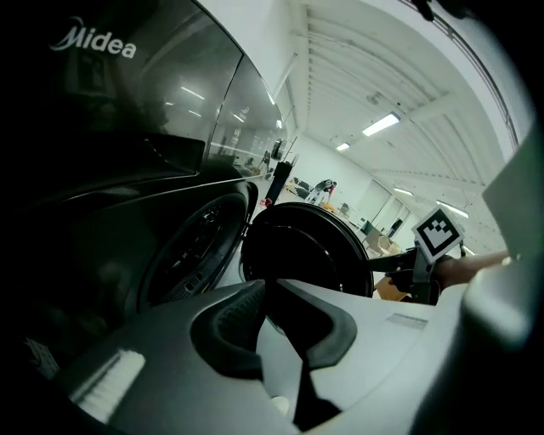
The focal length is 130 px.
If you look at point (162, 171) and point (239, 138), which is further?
point (239, 138)

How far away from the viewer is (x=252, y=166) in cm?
22.8

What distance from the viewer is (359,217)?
200.61 inches

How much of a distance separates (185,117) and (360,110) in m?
3.387

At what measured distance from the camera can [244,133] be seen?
0.146 metres

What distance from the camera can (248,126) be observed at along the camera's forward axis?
0.473 feet

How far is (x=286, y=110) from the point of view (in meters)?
2.514

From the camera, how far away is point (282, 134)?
31.1 centimetres

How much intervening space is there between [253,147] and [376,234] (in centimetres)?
434.4

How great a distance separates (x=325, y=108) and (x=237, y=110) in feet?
12.679

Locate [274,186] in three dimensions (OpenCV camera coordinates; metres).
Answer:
(0.071, -0.517, 2.109)

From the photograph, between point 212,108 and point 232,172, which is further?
point 232,172

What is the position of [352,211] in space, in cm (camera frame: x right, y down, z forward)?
(356.5, -27.5, 507.4)

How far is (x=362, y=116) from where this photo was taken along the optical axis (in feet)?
6.599

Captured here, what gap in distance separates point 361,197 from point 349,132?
308.1 centimetres

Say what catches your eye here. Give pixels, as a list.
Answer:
- door (305, 247)

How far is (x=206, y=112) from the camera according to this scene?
8.0 cm

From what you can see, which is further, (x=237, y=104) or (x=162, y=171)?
(x=237, y=104)
